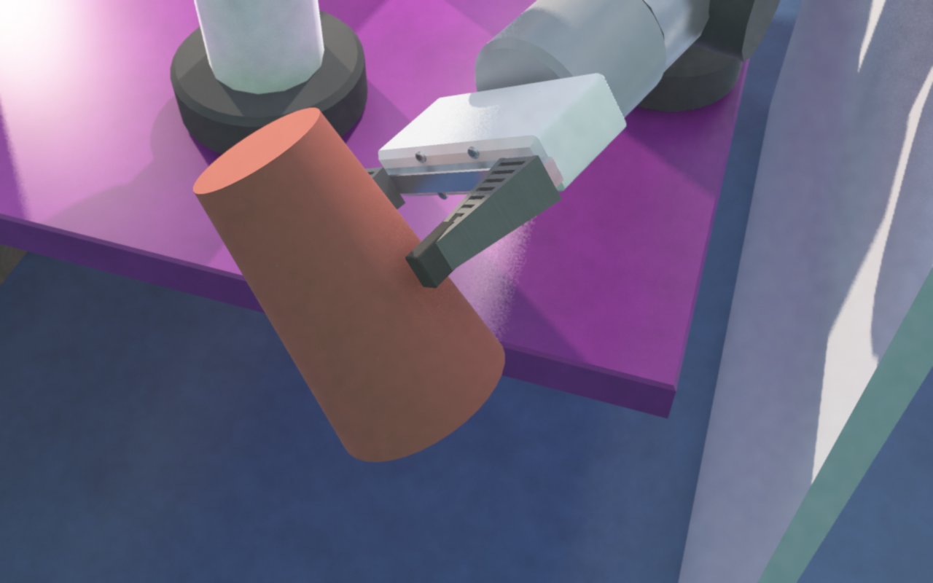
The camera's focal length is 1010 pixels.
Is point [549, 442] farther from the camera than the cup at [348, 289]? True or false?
true

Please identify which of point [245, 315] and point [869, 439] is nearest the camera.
point [869, 439]

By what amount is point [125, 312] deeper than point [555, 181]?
109.0 centimeters

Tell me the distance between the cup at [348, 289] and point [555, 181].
8.2 centimeters

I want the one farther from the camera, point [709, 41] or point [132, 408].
point [132, 408]

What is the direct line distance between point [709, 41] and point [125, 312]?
115.5 centimeters

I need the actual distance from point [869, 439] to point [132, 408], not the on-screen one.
107.5 centimeters

